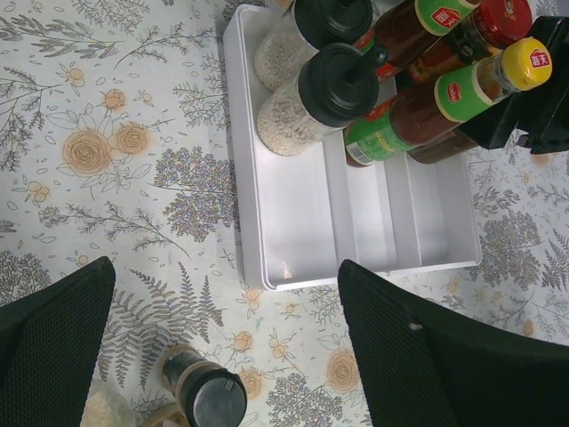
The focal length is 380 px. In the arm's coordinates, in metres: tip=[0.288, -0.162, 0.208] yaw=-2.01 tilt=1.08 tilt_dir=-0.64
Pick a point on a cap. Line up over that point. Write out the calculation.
Cap: pixel (528, 62)
Where the gripper would land: (149, 274)
Gap right in the image ≈ 0.210 m
Gap up in the image ≈ 0.135 m
Image right, in the arm's axes = (cos(yaw), sin(yaw)) = (cos(-2.01), sin(-2.01)) = (-0.425, -0.905)
Image up, in the arm's axes = (-sin(yaw), cos(yaw)) = (0.905, -0.425)
Move = gap right × image right + gap up × image up = 0.210 × (-0.425, -0.905) + 0.135 × (0.905, -0.425) = (0.033, -0.247) m
New position = tip + move = (0.288, -0.162) + (0.033, -0.247) = (0.321, -0.409) m
Distance to move = √(0.033² + (-0.247)²) = 0.249 m
Lined up to begin with (within 0.02 m)? 0.249 ≥ 0.02, so no
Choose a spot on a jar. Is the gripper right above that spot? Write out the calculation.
Jar: pixel (329, 93)
Where the gripper would land: (149, 274)
Gap right in the image ≈ 0.114 m
Gap up in the image ≈ 0.136 m
Image right, in the arm's axes = (cos(yaw), sin(yaw)) = (cos(-2.01), sin(-2.01)) = (-0.425, -0.905)
Image up, in the arm's axes = (-sin(yaw), cos(yaw)) = (0.905, -0.425)
Move = gap right × image right + gap up × image up = 0.114 × (-0.425, -0.905) + 0.136 × (0.905, -0.425) = (0.075, -0.161) m
New position = tip + move = (0.288, -0.162) + (0.075, -0.161) = (0.363, -0.323) m
Distance to move = √(0.075² + (-0.161)²) = 0.178 m
Lined up (within 0.02 m)? 0.178 ≥ 0.02, so no
